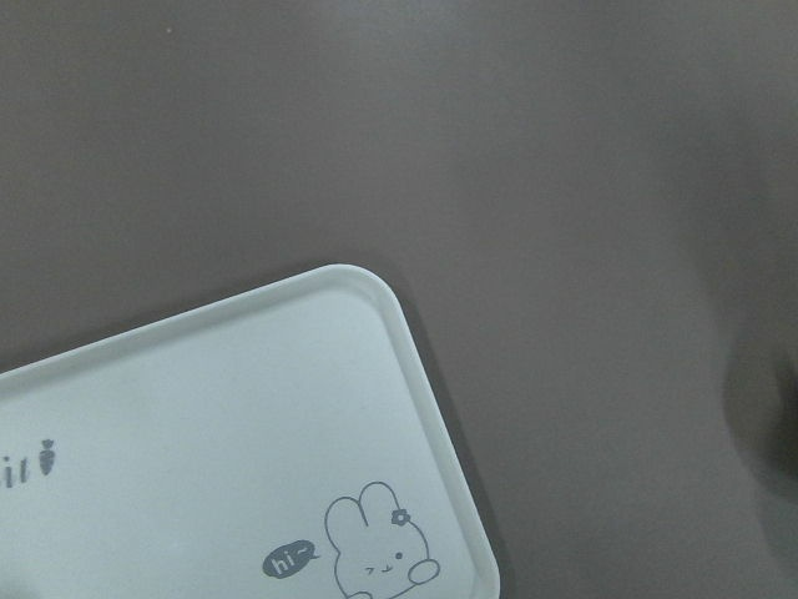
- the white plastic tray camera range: 311 mm
